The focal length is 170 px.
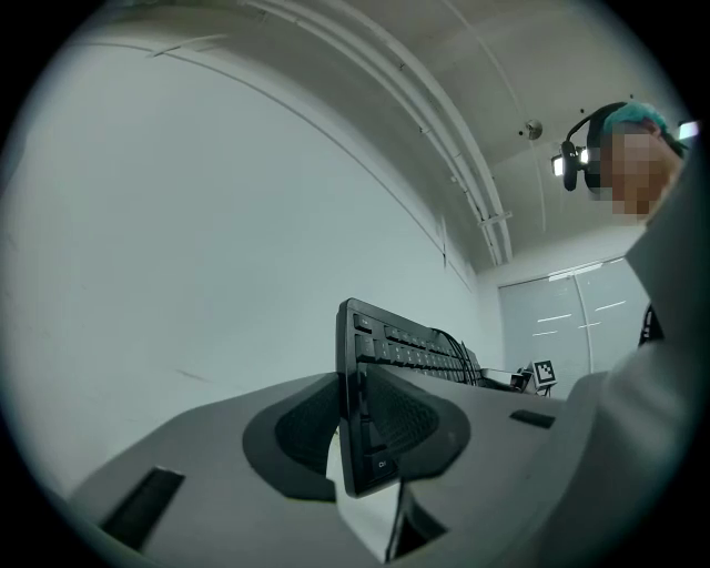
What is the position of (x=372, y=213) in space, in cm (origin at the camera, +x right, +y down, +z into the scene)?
(8.8, -35.6, 81.5)

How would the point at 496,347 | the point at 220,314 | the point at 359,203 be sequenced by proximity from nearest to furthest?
the point at 220,314 → the point at 359,203 → the point at 496,347

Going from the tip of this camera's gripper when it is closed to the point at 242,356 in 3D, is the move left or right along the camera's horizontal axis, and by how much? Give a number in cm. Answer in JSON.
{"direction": "left", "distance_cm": 28.6}

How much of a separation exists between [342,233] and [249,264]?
369 millimetres

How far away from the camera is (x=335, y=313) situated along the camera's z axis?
1.815 feet

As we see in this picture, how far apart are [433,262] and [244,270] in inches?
46.89

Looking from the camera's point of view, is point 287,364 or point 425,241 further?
point 425,241

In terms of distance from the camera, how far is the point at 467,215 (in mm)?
2533

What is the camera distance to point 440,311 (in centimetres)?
110.1

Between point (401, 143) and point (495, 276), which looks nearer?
point (401, 143)

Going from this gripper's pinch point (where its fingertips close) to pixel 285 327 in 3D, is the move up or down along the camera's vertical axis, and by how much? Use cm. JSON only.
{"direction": "down", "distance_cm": 7.1}

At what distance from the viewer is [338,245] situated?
0.628m

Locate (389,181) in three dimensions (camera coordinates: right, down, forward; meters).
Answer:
(0.241, -0.702, 1.036)

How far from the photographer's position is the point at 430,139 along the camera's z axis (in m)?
1.021

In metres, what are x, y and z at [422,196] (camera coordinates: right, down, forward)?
(0.644, -0.830, 1.441)

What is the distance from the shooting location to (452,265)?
58.96 inches

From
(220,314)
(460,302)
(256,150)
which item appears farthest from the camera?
(460,302)

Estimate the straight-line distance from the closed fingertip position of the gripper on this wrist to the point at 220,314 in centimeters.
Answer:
40.6

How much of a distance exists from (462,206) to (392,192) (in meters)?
2.208

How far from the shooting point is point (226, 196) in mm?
389

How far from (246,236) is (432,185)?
7.233ft

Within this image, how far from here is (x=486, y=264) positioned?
2.256 meters

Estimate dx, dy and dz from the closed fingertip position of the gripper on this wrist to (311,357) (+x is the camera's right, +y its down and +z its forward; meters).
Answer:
(-0.138, 0.169, 0.355)

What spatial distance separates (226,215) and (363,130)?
1316 millimetres

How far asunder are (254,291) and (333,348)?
0.973 ft

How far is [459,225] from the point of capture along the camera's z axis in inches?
90.37
